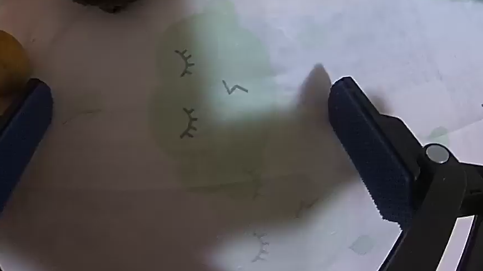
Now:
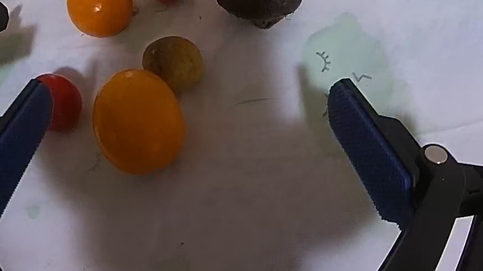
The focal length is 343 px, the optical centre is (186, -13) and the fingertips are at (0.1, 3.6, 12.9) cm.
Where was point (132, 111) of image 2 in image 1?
out of view
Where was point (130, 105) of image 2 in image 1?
out of view
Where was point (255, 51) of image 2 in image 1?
[98, 43]
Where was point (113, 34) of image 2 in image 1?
out of view
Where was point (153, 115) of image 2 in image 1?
out of view
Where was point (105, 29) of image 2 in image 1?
out of view
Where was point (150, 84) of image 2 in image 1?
out of view
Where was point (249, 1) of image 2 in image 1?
out of view
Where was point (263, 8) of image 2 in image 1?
out of view
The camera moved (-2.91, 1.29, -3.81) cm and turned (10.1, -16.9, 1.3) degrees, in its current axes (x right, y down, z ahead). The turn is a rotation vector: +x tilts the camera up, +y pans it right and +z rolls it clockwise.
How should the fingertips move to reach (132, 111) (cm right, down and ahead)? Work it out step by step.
Match in image 1: out of view, so can't triangulate
Depth ≈ 12.2 cm
Right of the camera ≈ -2.1 cm
Down from the camera ≈ 4.7 cm
Offset = (right, down, depth) − fingertips = (-2.1, 4.7, 12.2) − (0.1, 3.6, 12.9) = (-2.2, 1.1, -0.7) cm
Between the fingers? maybe
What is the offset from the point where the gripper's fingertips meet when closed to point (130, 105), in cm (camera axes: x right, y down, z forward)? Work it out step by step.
Match in image 1: out of view, so can't triangulate
Depth ≈ 12.4 cm
Right of the camera ≈ -2.1 cm
Down from the camera ≈ 4.5 cm
Offset = (right, down, depth) − fingertips = (-2.1, 4.5, 12.4) − (0.1, 3.6, 12.9) = (-2.2, 0.9, -0.5) cm
Between the fingers? maybe
